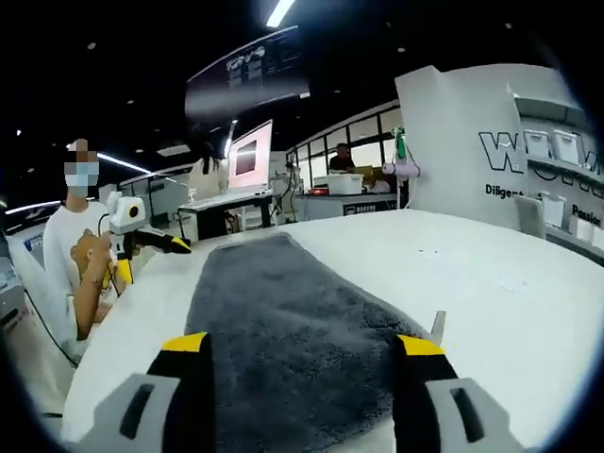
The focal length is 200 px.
How far does the camera sit from point column 428, row 207, in m?
2.18

Please tell me the depth of point column 457, row 179 as seen from the camera. (in m)
1.77

Now find how far point column 184, row 271 is from point column 457, row 179. (in m)
2.67

how far between point column 428, row 207 and point column 390, row 119
(in m)
1.99

How far from the camera would you say point column 443, row 208 is, in m?
2.02

please estimate depth for point column 442, row 286
(in m)
0.23

